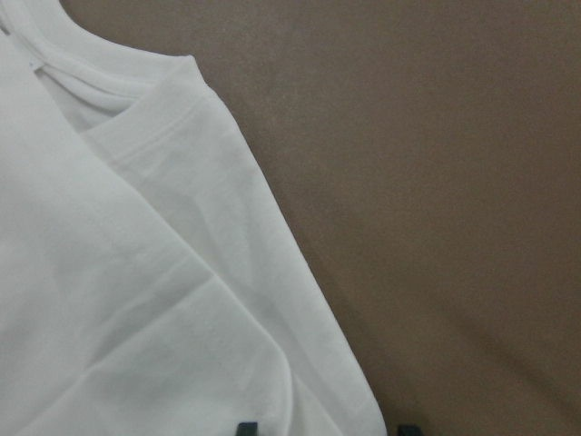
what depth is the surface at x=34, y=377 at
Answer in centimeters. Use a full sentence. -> From the viewpoint of this photo, the surface at x=34, y=377 is 16.3 cm away.
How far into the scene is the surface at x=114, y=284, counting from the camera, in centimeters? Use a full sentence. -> The camera is separated from the surface at x=114, y=284 by 16.3 cm.
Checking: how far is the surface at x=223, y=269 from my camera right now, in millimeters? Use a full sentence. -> The surface at x=223, y=269 lies at roughly 173 mm from the camera.
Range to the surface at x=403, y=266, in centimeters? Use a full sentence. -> Measured from the camera, the surface at x=403, y=266 is 16.5 cm away.
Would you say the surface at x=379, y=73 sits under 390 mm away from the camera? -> yes
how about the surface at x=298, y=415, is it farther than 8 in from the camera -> no
